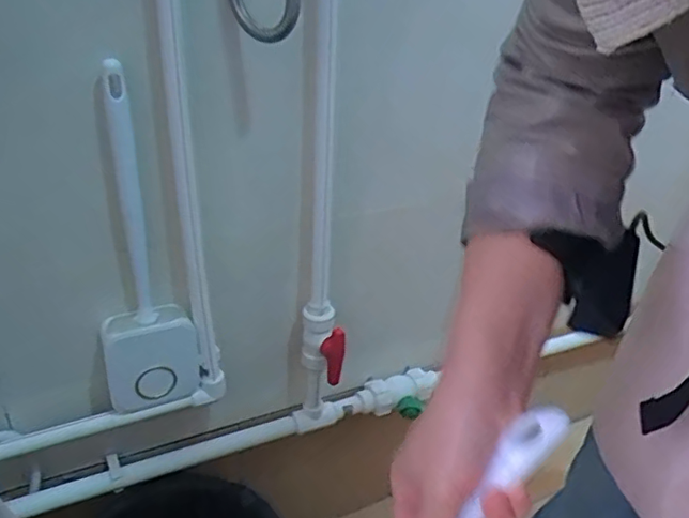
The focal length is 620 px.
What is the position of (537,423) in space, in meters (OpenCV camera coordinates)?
(0.110, 0.093, 0.352)

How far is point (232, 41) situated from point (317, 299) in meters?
0.316

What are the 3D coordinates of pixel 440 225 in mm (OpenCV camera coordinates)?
(148, -52, 956)

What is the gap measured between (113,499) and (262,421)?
20.8cm

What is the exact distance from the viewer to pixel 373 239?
89.2 cm

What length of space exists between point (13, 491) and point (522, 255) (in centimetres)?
67.9

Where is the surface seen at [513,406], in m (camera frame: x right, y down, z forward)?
(0.097, 0.085, 0.358)

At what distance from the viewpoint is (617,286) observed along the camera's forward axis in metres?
0.381

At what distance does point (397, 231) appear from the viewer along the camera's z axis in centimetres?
91.5

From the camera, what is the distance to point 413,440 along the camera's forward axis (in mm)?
356

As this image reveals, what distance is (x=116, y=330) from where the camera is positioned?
0.667 metres

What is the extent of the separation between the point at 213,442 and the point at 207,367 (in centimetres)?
14.0

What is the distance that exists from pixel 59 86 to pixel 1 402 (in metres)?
0.354

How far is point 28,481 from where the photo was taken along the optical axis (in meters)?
0.739

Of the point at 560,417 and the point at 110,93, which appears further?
the point at 110,93

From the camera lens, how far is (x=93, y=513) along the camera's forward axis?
0.743 metres

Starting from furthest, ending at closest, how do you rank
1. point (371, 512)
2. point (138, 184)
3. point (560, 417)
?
1. point (371, 512)
2. point (138, 184)
3. point (560, 417)

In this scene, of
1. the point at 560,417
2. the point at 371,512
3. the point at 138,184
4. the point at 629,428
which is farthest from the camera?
the point at 371,512

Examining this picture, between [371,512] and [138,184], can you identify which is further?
[371,512]

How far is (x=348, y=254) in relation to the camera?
871 millimetres

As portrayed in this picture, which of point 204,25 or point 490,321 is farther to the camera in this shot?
point 204,25

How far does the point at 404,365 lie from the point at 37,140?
0.625m

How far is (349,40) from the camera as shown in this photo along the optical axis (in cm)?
66.1
